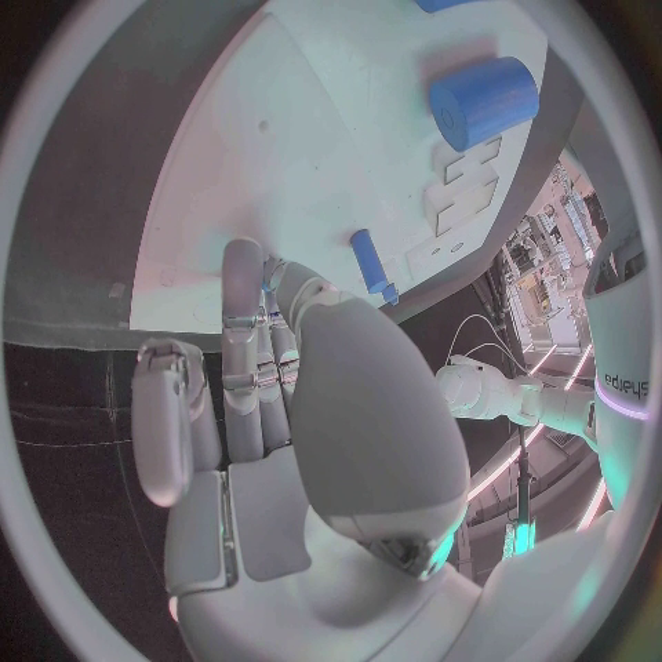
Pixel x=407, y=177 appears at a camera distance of 0.109 m.
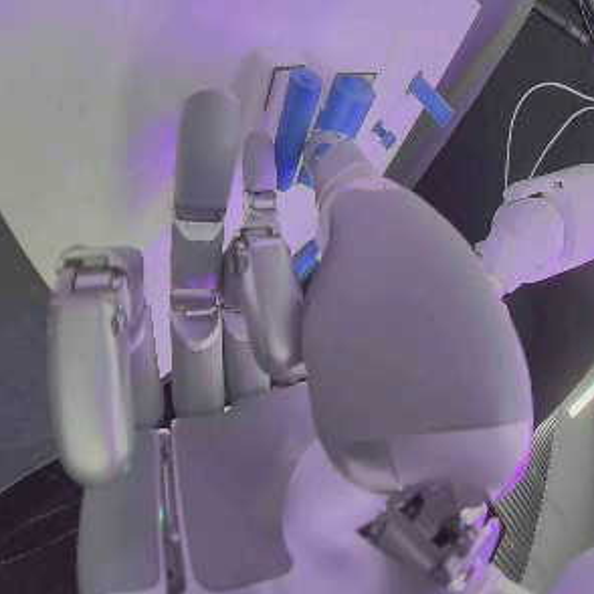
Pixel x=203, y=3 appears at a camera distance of 0.063 m.
